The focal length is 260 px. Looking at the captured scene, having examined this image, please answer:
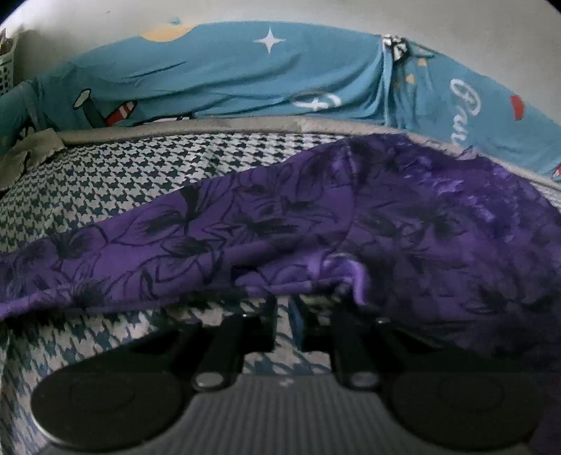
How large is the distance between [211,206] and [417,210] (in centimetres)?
19.6

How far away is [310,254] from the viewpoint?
181mm

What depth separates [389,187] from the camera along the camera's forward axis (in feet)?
0.85

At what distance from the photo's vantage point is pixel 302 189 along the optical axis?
24.5 cm

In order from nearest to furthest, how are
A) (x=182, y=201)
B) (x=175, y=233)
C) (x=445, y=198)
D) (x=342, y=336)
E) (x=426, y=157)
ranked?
(x=342, y=336)
(x=175, y=233)
(x=182, y=201)
(x=445, y=198)
(x=426, y=157)

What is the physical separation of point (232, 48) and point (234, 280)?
35.6 centimetres

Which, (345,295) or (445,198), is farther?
(445,198)

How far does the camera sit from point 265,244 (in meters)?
0.18

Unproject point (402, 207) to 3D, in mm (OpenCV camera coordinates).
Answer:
(113, -33, 237)

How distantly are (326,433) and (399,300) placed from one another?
0.469 ft

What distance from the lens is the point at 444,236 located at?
0.702 feet

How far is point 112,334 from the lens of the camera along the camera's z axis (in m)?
0.15

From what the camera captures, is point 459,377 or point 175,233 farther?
point 175,233

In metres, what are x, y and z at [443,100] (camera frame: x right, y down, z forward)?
(0.275, -0.245, 0.349)

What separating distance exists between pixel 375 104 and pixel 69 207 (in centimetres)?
44.9

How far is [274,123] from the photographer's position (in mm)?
361

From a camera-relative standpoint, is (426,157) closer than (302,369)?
No

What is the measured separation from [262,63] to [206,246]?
305mm

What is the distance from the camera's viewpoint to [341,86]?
0.35m

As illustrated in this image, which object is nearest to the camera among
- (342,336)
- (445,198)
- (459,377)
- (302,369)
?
(459,377)

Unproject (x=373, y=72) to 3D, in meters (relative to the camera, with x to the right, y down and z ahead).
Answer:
(0.135, -0.263, 0.329)

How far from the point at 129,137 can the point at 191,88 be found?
0.12 metres

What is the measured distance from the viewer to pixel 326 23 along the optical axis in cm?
34.2
